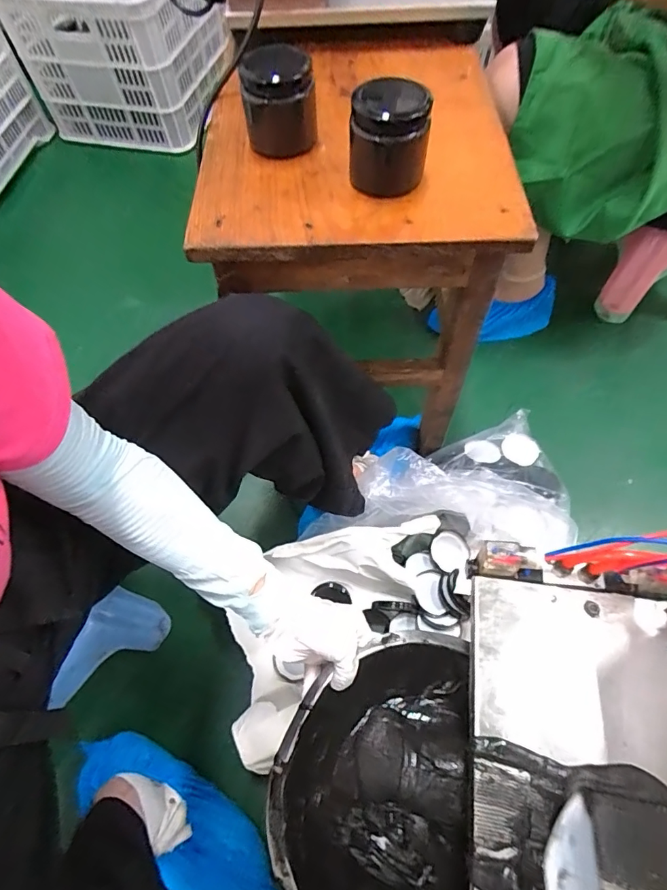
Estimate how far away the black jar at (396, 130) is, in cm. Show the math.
Endpoints: (391, 77), (391, 198)
Physical size: about 10.5 cm
Size in pixels = 198 - 77 = 121 px
Focal length: about 450 px
Depth = focal length * physical size / size in pixels = 450 * 10.5 / 121 = 39.0 cm
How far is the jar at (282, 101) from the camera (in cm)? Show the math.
Endpoints: (271, 44), (287, 158)
Physical size: about 10.8 cm
Size in pixels = sqrt((287 - 271)^2 + (158 - 44)^2) = 115 px
Depth = focal length * physical size / size in pixels = 450 * 10.8 / 115 = 42.3 cm
